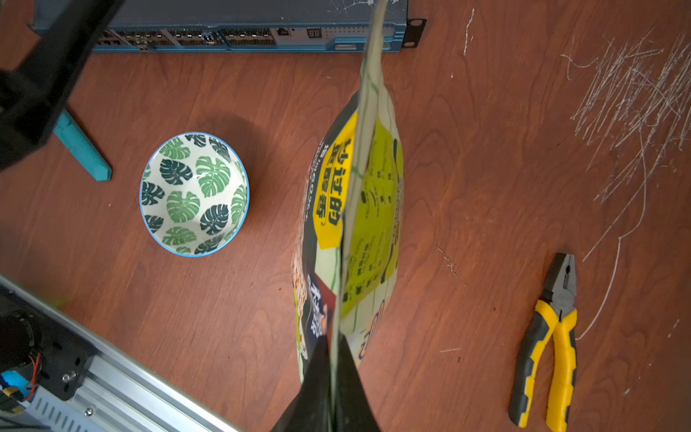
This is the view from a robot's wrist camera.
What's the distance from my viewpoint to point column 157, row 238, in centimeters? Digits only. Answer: 25.5
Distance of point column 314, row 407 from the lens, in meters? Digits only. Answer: 0.061
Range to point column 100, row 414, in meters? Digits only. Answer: 0.316
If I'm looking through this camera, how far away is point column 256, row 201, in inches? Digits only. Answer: 12.0
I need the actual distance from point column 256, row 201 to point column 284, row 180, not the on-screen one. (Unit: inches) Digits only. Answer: 1.7
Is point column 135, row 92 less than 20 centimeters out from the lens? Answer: No.
